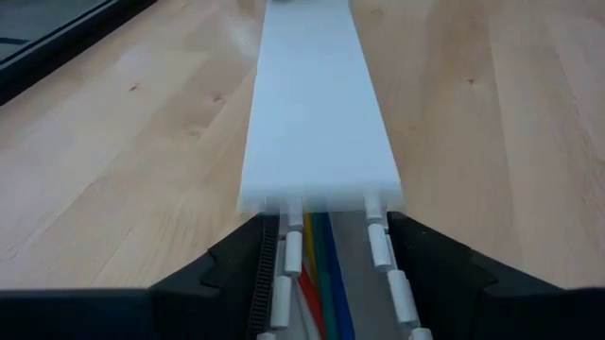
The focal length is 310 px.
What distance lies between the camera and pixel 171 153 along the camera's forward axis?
0.179 m

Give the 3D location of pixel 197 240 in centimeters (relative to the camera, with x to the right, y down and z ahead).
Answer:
(-5.0, 3.1, 14.1)

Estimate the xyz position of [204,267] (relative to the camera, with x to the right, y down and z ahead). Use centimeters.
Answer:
(-2.2, 2.1, 6.6)

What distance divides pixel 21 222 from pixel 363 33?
26.3cm

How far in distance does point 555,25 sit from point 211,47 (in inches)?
11.15

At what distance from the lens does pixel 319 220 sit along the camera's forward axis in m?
0.133

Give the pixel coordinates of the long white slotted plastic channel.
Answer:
(317, 112)

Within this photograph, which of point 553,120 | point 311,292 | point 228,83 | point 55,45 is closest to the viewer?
point 311,292

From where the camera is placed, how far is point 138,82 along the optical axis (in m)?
0.232

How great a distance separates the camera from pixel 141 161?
176mm

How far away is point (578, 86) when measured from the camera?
0.194 m

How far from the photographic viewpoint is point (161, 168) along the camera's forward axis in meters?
0.172

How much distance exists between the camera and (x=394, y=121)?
0.184 metres

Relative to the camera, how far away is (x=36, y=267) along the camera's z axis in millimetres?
138

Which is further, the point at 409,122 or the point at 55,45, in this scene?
the point at 55,45

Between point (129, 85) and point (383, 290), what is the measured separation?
0.228m

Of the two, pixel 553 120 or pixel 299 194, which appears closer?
pixel 299 194

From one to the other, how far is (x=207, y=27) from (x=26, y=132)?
0.545 feet
